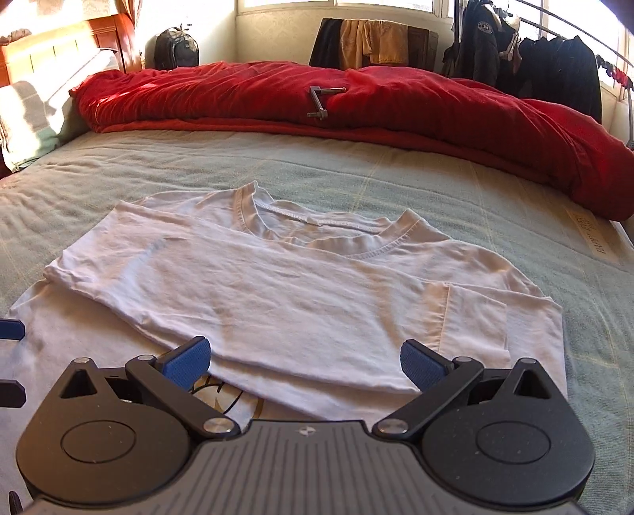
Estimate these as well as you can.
Q1. Along the camera's viewing axis, how much farther is point 386,61 than point 443,285? A rough figure will do.
A1. 966 millimetres

Q2. How far is point 450,233 from me, looking through this camera? A rough figure will do.
A2. 284 millimetres

Q3. Are the camera and point 262,159 separated by more than 200 millimetres? Return a boolean.
A3. true

Q4. Distance of point 236,322 from the lens? A rough figure will do.
A4. 189 millimetres

Q5. Does point 351,132 or point 231,195 sit farther from the camera?
A5. point 351,132

Q6. How much distance lies between point 450,233 and point 386,61, point to point? A rough figure will do.
A6. 1381 millimetres

